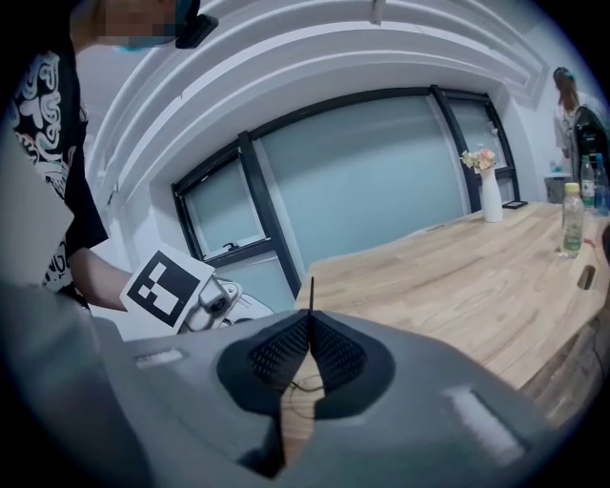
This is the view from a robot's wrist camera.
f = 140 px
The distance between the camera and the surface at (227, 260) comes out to 124.2 centimetres.
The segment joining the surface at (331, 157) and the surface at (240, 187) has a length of 78.3 centimetres.
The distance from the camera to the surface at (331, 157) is 100.3 centimetres.
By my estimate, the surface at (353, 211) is 105.9 centimetres from the camera.
